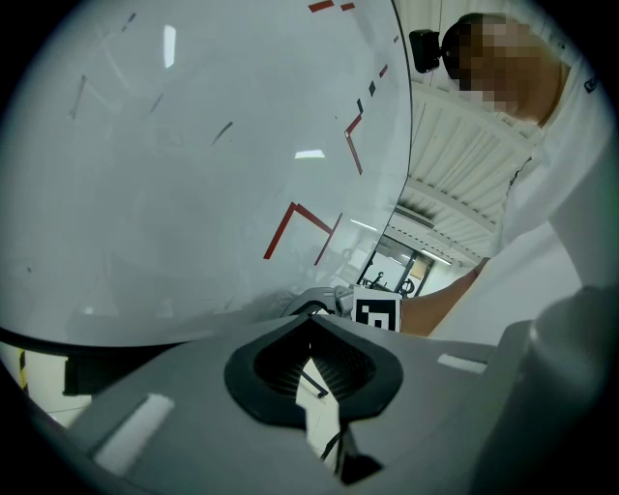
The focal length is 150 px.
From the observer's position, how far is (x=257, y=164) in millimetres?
122

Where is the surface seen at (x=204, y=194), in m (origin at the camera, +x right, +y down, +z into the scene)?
(-0.084, -0.041, 0.099)

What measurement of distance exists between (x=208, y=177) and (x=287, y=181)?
0.280ft

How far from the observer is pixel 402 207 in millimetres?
2826

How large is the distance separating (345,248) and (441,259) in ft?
15.76

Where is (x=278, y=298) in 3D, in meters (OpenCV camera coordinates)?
(-0.056, 0.094, 0.250)

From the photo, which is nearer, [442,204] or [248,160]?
[248,160]

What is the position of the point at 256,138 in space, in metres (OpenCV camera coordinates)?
(-0.046, -0.095, 0.109)

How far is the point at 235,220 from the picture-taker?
0.13 metres

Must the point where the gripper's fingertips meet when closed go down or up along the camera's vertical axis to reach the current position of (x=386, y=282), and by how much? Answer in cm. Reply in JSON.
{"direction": "down", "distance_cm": 108.7}

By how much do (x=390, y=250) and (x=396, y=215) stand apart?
66.50 inches

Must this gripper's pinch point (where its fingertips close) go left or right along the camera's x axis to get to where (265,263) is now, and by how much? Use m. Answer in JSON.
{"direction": "left", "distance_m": 0.066}

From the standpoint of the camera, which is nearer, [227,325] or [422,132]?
[227,325]

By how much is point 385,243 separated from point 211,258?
16.591 feet

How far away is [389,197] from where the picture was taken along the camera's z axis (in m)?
0.59

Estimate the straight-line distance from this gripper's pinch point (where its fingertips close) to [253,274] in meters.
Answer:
0.11

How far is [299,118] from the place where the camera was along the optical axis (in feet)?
0.42

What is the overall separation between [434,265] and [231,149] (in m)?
5.46

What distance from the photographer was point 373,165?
32.2 centimetres

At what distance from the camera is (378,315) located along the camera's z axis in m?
0.16

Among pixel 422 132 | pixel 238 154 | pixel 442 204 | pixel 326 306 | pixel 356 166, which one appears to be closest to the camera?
pixel 238 154

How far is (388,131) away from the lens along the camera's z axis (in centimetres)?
30.4

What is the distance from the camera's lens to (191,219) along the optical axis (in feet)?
0.33

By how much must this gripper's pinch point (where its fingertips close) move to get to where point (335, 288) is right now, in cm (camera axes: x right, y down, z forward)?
(3.4, 1.5, 11.6)

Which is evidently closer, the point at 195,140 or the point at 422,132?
the point at 195,140

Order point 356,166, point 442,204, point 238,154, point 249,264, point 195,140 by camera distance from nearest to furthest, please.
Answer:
point 195,140 < point 238,154 < point 249,264 < point 356,166 < point 442,204

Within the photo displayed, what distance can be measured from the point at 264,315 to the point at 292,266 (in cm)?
10.5
